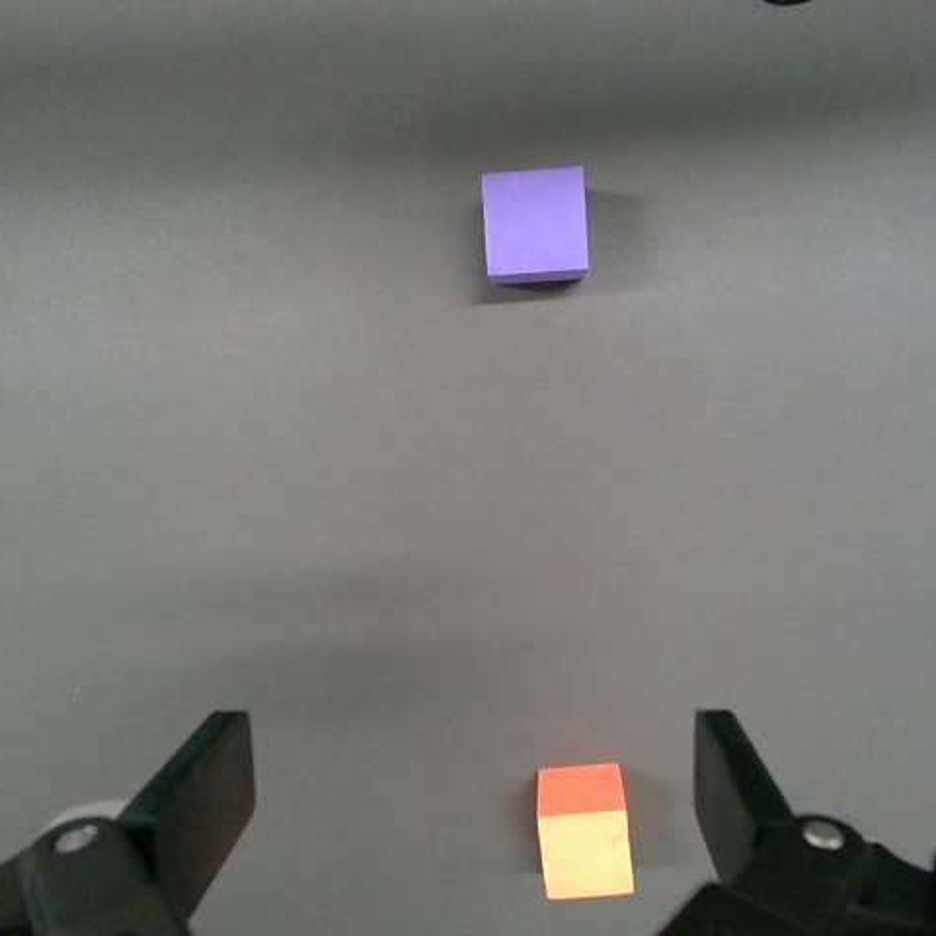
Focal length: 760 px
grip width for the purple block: 2.4 in
